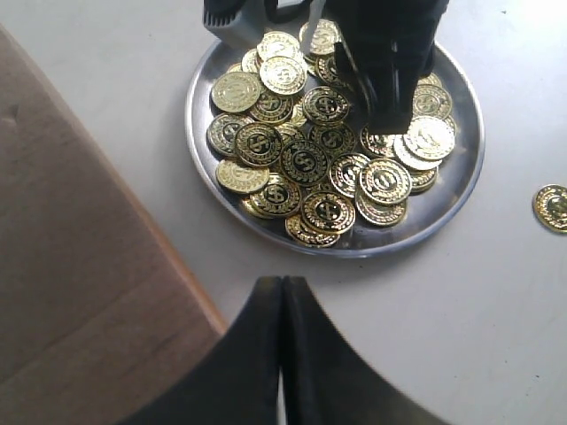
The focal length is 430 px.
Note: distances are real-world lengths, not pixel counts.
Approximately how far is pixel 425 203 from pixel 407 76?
89 mm

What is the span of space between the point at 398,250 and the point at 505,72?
0.580ft

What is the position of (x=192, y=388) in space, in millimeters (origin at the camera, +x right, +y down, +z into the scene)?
(-13, 30, 67)

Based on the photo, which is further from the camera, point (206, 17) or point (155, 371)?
point (206, 17)

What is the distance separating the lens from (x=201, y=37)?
331 mm

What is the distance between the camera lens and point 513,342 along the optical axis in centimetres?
25.1

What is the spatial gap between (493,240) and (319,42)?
18.3 centimetres

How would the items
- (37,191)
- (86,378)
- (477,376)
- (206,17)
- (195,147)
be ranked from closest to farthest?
(86,378)
(37,191)
(206,17)
(477,376)
(195,147)

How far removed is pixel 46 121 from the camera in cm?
17.5

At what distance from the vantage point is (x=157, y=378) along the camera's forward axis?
0.457ft

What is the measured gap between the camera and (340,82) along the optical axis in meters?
0.316

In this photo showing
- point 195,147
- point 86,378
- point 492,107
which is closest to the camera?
point 86,378

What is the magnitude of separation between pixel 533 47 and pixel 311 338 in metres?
0.351

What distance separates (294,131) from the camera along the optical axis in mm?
296

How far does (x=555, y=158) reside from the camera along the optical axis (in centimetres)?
30.2

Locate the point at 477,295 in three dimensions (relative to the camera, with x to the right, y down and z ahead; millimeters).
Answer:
(116, 61, 261)

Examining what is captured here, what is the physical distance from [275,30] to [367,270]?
7.43 inches

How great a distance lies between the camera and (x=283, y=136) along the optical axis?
0.957ft

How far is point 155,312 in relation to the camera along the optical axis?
148 mm

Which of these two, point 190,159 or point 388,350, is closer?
point 388,350

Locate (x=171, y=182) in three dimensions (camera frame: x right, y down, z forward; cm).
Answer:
(-7.1, -0.6, 28.1)

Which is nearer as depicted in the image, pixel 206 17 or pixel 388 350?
pixel 206 17

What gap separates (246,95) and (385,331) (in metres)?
0.176
